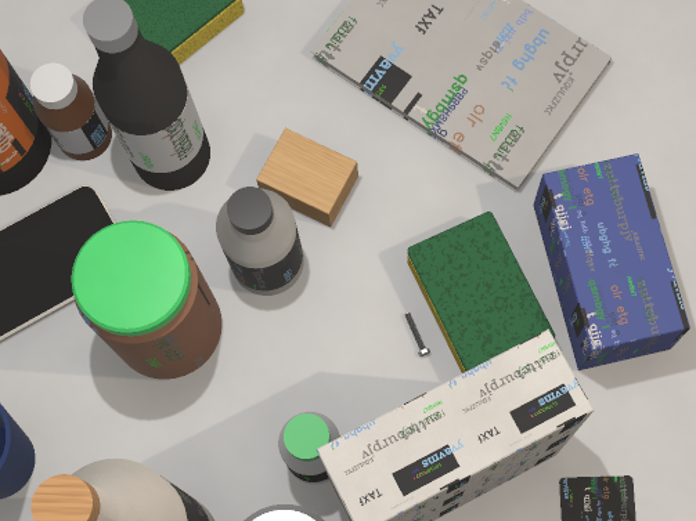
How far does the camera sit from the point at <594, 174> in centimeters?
93.4
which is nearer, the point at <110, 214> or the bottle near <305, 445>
bottle near <305, 445>
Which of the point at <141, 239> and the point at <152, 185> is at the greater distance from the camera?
point at <152, 185>
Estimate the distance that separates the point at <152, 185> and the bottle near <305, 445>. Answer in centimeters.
26.5
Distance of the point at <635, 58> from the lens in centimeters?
103.6
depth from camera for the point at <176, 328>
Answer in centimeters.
86.0
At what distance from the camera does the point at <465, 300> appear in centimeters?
95.3
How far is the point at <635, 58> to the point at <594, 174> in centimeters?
15.2
